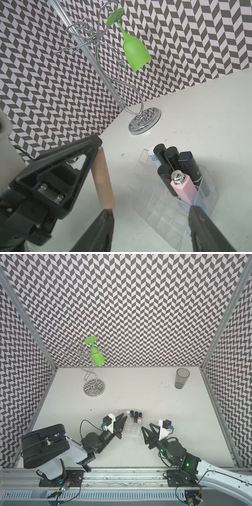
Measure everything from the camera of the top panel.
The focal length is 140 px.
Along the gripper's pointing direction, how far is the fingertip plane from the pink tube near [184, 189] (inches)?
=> Estimated 2.5 in.
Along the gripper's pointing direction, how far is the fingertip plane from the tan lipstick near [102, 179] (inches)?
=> Estimated 2.7 in.
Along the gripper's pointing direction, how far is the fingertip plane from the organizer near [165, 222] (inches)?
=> Estimated 3.4 in.
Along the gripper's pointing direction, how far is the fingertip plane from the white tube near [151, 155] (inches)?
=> Estimated 5.3 in.
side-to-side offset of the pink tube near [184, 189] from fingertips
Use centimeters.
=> About 5.0 cm right, I think.
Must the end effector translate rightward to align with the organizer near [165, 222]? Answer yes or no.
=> Yes
